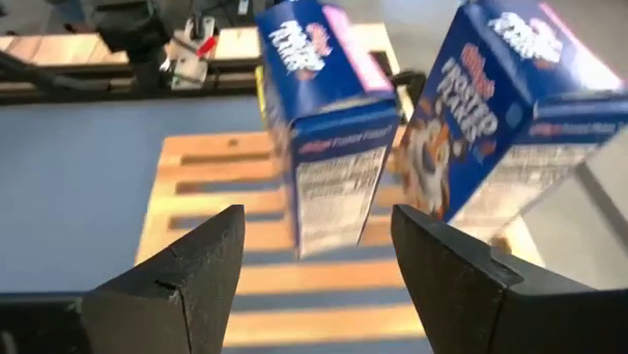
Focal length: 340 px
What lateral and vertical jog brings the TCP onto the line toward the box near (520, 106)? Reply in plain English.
2.9 inches right and 1.3 inches up, roughly.

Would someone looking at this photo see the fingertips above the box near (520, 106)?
No.

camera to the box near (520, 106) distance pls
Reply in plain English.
I'd say 4.8 inches.

